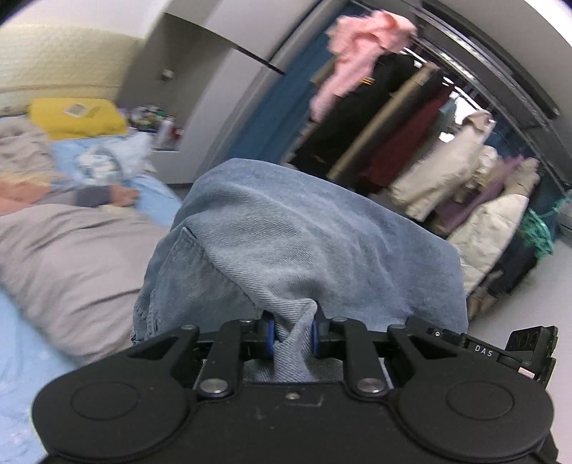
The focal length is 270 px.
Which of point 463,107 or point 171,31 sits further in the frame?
point 463,107

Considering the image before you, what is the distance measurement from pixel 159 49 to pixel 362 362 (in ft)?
6.292

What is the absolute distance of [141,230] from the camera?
647 millimetres

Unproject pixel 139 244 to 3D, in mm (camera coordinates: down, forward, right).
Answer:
(4, 591, -390)

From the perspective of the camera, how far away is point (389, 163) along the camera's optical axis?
1.124 meters

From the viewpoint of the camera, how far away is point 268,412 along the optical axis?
49 mm

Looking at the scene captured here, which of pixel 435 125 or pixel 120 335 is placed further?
pixel 435 125

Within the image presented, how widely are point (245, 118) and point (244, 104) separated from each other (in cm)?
15.3

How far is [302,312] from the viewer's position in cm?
11.7

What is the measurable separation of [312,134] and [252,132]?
3.655 ft

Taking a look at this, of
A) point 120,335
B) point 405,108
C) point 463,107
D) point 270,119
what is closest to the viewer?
point 120,335

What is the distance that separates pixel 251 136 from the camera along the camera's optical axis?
6.672 feet

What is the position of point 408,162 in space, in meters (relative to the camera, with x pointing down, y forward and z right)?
(-0.374, 1.101, 0.531)

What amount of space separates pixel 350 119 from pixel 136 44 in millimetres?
1358

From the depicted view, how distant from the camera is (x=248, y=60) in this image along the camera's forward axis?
1426mm

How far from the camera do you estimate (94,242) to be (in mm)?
479

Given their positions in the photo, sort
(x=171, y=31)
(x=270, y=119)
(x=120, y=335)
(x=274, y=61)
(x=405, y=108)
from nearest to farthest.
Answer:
(x=120, y=335) → (x=405, y=108) → (x=171, y=31) → (x=274, y=61) → (x=270, y=119)

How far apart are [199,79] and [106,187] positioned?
1051 mm

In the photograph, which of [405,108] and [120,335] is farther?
[405,108]

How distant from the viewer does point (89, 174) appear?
0.774 metres

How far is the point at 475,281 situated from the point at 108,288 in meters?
1.376

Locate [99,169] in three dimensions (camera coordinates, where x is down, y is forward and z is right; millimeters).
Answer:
(-290, 803, -760)

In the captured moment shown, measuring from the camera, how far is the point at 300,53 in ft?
5.431
